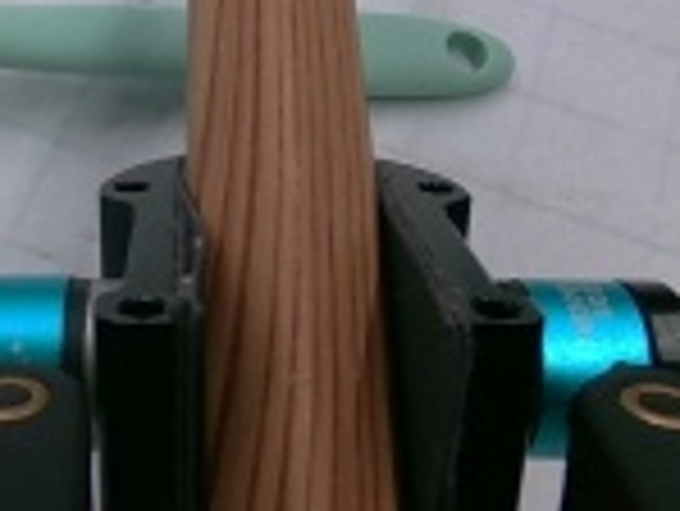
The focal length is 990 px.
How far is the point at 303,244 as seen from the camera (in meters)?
0.09

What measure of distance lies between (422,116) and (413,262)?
8.9cm

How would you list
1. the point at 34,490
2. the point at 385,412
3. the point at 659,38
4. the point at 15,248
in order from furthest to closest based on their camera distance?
the point at 659,38 > the point at 15,248 > the point at 385,412 > the point at 34,490

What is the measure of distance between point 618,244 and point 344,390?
9.6 centimetres

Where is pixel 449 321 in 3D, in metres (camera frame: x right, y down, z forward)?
(0.008, 0.005, 0.077)

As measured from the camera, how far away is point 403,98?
171 millimetres

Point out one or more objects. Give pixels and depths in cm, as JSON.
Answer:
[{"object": "whisk", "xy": [289, 335], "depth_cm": 8.3}]

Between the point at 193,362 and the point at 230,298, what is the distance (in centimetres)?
1.3

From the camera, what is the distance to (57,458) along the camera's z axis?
0.06 m

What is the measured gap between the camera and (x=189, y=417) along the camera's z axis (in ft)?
0.25

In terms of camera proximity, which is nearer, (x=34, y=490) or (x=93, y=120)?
(x=34, y=490)

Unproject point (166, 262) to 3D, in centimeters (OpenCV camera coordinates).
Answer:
(-1.4, 0.1, 7.9)

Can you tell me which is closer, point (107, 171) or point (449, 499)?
point (449, 499)

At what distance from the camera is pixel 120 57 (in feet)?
0.50

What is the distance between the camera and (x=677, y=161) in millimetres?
177

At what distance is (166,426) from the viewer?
74 millimetres

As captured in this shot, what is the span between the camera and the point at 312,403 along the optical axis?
0.267 feet
